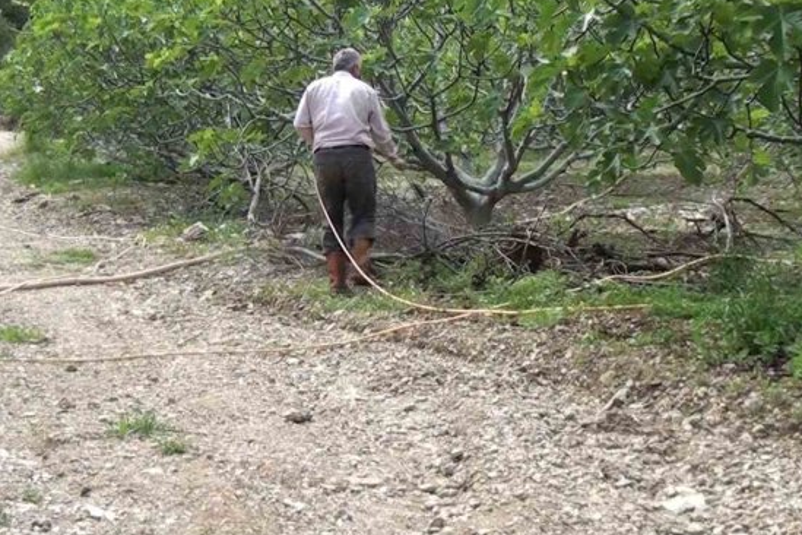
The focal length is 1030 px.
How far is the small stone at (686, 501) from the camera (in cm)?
328.1
